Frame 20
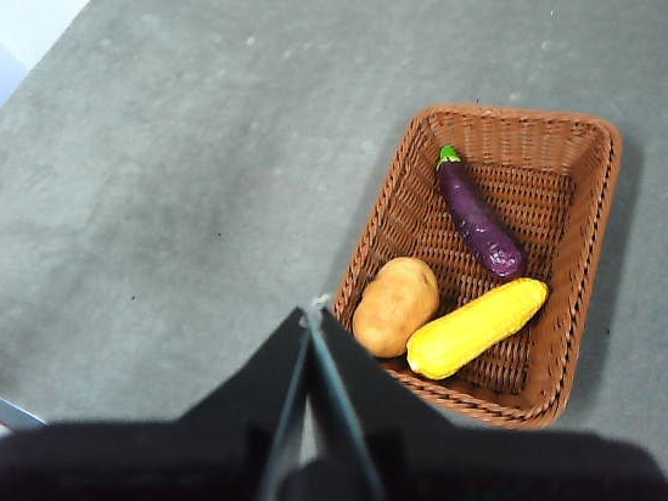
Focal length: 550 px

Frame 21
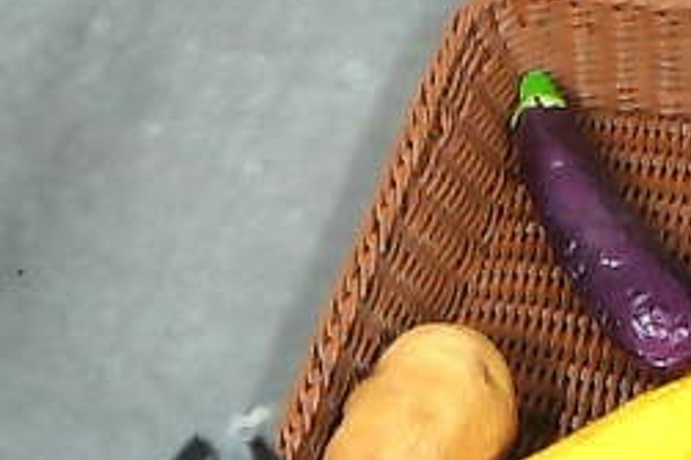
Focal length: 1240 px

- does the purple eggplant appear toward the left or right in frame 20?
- Right.
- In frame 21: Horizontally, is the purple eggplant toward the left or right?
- Right.
